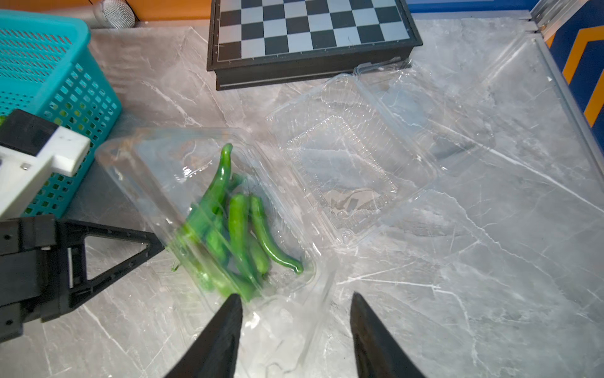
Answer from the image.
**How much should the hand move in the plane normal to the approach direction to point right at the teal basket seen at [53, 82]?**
26.4 cm left / 7.8 cm up

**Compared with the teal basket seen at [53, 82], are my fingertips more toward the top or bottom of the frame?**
Bottom

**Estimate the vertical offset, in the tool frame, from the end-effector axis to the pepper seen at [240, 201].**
3.1 cm down

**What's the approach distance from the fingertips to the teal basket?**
18.5 cm

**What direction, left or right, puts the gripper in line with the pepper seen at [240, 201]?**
Left

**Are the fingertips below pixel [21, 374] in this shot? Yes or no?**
No

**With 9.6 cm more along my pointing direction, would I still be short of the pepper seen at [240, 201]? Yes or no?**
Yes

